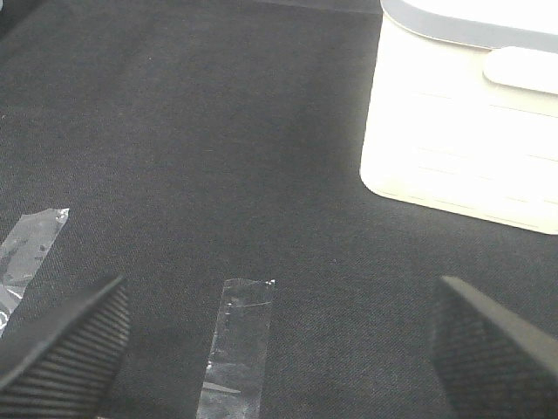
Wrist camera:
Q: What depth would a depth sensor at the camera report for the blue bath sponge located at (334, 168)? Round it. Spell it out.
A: Not in view.
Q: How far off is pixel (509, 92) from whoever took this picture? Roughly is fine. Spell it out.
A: Two hundred seventy-three millimetres.
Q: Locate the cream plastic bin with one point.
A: (453, 148)
